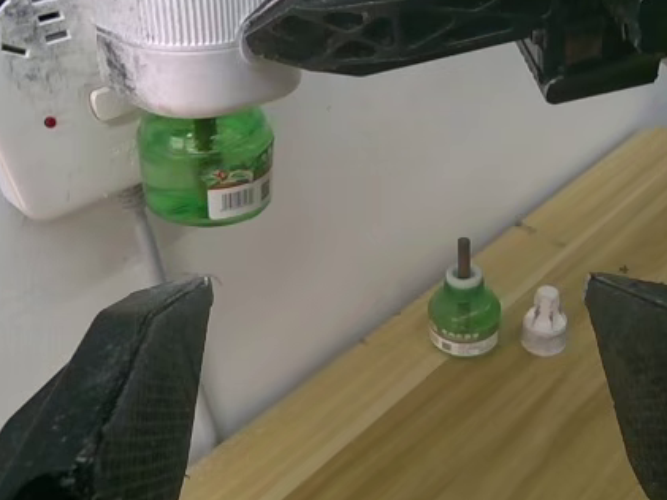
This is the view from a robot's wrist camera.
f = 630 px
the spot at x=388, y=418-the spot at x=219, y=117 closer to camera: the spot at x=219, y=117
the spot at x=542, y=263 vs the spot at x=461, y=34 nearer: the spot at x=461, y=34
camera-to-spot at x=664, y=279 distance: 40.7 cm
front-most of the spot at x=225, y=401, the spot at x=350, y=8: the spot at x=350, y=8
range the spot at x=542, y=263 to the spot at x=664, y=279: 7.9 cm
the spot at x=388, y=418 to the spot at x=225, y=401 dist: 9.3 cm
